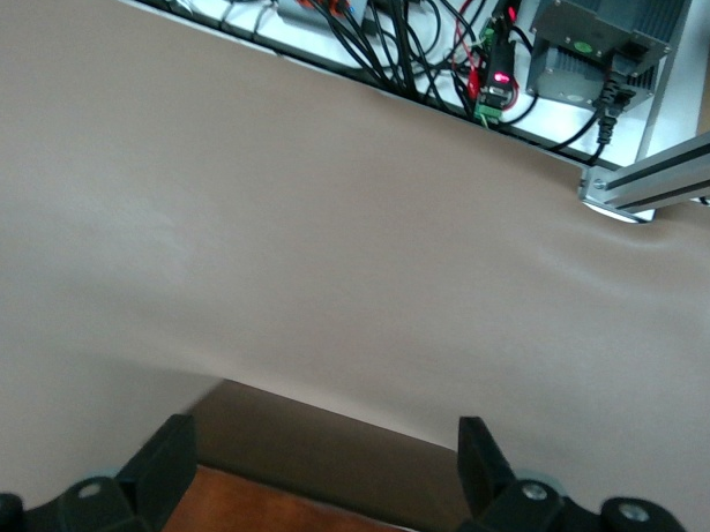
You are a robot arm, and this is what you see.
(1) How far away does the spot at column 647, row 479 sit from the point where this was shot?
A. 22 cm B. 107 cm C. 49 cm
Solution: C
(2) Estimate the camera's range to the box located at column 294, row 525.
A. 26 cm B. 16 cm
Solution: A
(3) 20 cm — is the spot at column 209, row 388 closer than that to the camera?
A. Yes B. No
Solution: B
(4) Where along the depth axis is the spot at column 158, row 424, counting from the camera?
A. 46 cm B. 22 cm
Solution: A
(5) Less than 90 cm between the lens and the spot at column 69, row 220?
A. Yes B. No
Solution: A
